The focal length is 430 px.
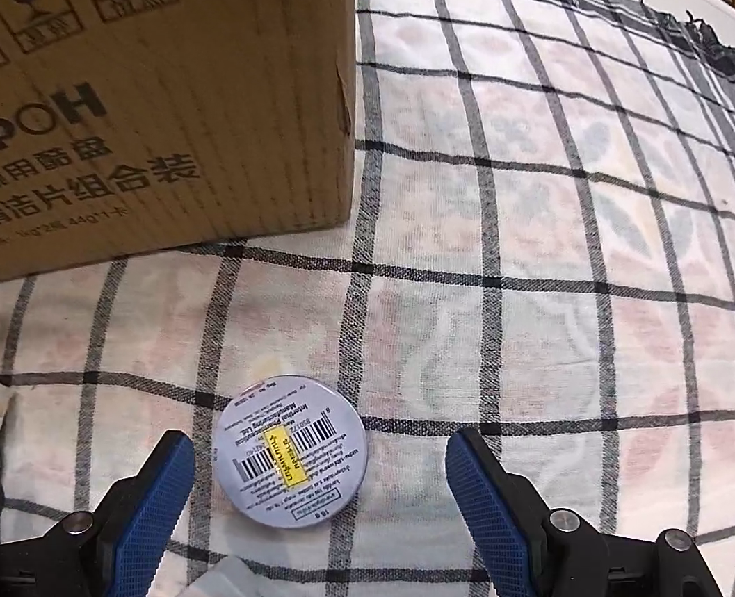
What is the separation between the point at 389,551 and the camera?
0.130 meters

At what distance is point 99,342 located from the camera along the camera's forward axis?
5.89 inches

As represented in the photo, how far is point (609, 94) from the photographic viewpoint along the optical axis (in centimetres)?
21.6

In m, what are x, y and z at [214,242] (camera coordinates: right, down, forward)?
(-0.062, -0.023, 0.166)

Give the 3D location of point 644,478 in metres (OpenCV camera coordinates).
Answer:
(0.119, 0.072, 0.141)

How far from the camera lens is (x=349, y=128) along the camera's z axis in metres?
0.115

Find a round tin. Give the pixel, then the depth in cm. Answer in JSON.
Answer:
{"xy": [290, 458], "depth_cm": 12.3}

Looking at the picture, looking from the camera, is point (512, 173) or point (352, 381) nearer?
point (352, 381)

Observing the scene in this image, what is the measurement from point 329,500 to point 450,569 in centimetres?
5.5

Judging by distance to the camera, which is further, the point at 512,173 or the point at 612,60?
the point at 612,60

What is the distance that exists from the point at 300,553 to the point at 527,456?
89 mm

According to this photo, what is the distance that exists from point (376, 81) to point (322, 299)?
123mm

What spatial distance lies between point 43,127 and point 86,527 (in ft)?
0.320

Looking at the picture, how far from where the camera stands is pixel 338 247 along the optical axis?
16.8 cm

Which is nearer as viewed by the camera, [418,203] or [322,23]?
[322,23]

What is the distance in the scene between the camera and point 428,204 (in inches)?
6.97

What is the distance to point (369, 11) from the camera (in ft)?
0.747

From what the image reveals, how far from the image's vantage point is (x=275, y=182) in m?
0.129
